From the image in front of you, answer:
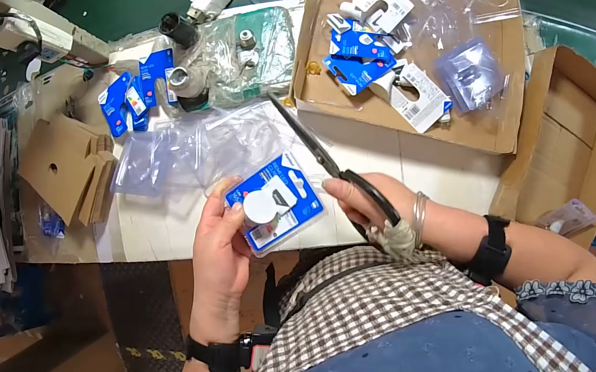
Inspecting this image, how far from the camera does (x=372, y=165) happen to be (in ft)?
1.595

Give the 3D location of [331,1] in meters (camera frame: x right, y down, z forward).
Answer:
(0.053, -0.315, 0.482)

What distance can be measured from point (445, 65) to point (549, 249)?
1.048 feet

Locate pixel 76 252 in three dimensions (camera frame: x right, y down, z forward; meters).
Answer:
(-0.441, 0.122, 0.519)

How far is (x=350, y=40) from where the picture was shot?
1.491 ft

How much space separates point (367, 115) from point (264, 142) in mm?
164

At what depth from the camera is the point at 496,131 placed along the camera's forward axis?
468mm

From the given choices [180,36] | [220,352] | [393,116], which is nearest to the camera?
[220,352]

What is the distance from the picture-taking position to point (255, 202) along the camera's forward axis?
33.2cm

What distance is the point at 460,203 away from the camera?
1.553 feet

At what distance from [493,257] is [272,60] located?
0.407 metres

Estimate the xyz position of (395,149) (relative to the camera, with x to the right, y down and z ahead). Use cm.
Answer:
(15.0, -5.9, 48.3)

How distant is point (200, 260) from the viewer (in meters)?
0.319

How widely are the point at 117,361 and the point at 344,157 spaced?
4.745ft

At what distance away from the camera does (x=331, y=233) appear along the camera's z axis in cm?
48.7

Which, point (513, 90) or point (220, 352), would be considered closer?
point (220, 352)

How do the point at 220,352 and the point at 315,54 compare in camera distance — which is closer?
the point at 220,352

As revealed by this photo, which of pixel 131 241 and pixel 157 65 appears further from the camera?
pixel 131 241

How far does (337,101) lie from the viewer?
19.10 inches

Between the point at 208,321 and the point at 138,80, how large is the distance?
1.321ft

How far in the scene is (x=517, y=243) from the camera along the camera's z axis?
26.7cm

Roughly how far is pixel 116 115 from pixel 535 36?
31.32 inches

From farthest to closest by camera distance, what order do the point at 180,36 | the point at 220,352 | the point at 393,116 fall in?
the point at 393,116 > the point at 180,36 > the point at 220,352
